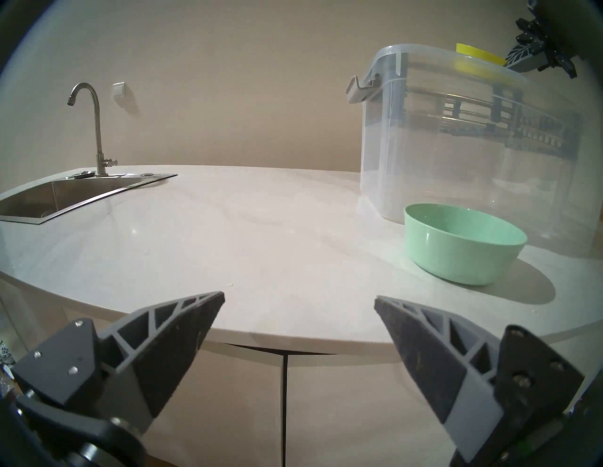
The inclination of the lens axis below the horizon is 22 degrees.
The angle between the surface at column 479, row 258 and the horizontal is 76 degrees.
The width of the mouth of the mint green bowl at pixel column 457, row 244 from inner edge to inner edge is 4.4 inches.
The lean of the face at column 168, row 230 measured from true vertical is 90 degrees.
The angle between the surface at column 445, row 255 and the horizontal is 73 degrees.
